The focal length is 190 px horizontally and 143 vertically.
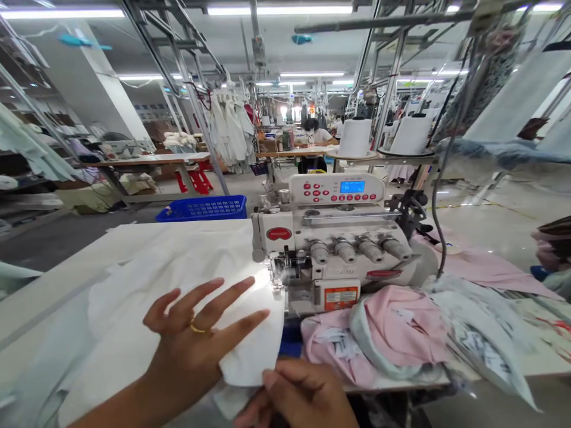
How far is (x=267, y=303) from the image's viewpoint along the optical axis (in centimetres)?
25.7

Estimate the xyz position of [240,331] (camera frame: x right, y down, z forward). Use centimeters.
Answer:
(-4.5, 15.6, 19.3)

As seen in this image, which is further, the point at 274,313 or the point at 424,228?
the point at 424,228

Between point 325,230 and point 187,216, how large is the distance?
2227 millimetres

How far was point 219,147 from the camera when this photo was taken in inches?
107.17

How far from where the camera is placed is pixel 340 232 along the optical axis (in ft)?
0.862

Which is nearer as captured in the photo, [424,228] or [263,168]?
[424,228]

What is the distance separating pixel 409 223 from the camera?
0.315 metres

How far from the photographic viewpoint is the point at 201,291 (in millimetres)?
195

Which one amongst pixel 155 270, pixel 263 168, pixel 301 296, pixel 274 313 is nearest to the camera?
pixel 274 313

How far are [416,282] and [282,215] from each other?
29.2 centimetres

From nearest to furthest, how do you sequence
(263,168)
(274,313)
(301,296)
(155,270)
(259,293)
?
(274,313)
(259,293)
(301,296)
(155,270)
(263,168)

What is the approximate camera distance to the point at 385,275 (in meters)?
0.303

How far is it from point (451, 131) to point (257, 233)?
0.544 m

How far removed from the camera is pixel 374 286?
324 mm

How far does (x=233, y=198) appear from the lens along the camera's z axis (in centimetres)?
212.1

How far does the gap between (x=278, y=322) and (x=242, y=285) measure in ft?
0.300

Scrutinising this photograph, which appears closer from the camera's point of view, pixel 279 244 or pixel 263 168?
pixel 279 244

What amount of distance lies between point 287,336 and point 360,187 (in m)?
0.342

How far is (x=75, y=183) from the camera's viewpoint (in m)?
2.410

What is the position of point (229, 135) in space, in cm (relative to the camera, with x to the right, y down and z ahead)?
(-68.4, -127.7, 237.0)

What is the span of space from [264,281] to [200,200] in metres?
2.026

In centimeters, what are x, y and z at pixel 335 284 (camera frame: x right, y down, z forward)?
(7.6, 14.1, 28.3)
